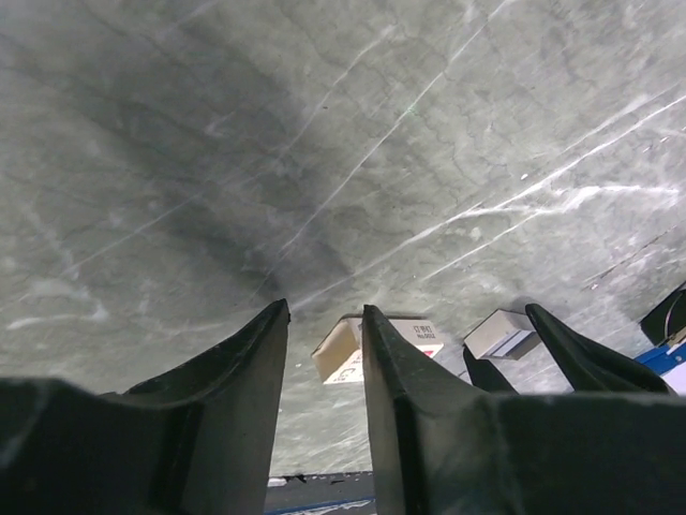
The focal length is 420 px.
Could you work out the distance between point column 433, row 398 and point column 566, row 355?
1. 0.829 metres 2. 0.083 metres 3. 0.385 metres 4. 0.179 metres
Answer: 4
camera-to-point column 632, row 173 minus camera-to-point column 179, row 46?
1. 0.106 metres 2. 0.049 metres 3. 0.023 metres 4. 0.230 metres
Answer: 1
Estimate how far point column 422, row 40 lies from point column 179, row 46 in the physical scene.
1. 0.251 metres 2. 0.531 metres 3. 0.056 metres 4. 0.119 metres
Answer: 3
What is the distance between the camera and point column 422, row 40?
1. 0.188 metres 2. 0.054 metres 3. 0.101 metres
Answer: 3
